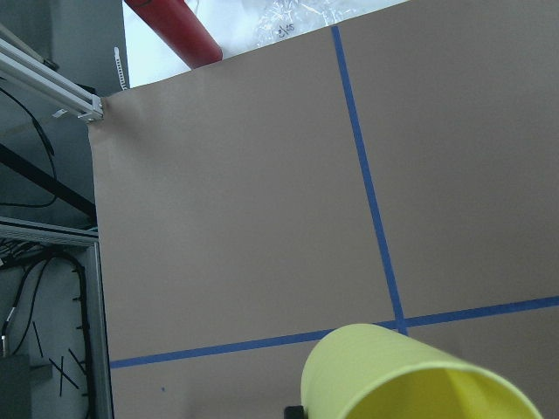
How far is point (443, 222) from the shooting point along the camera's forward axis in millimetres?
477

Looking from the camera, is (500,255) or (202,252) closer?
(500,255)

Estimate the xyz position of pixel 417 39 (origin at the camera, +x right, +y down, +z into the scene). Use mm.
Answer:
(176, -221, 521)

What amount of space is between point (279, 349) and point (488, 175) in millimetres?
326

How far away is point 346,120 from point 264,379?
13.55 inches

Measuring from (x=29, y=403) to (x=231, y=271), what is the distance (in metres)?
1.29

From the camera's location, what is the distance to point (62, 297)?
1482 mm

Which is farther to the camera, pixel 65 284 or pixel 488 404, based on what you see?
pixel 65 284

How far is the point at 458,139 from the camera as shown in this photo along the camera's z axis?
1.599 ft

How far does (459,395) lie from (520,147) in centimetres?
36.4

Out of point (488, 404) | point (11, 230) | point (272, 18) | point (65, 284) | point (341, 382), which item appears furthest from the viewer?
point (65, 284)

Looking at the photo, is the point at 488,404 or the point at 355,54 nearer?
the point at 488,404

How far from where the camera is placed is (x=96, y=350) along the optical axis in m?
1.41

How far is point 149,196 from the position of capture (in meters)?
0.59

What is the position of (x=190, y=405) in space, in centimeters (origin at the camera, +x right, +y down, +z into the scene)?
(-11.5, 25.0, 52.4)

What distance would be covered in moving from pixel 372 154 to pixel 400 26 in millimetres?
176

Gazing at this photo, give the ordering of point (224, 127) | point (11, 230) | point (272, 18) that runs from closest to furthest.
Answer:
point (224, 127)
point (272, 18)
point (11, 230)

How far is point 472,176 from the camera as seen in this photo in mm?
476

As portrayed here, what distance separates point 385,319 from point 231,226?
23.0 cm

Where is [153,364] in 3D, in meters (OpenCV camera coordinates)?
(-0.171, 0.206, 0.548)

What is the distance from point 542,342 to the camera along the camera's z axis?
1.409 feet

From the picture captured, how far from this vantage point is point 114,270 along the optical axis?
0.59 meters

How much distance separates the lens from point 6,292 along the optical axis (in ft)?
5.09
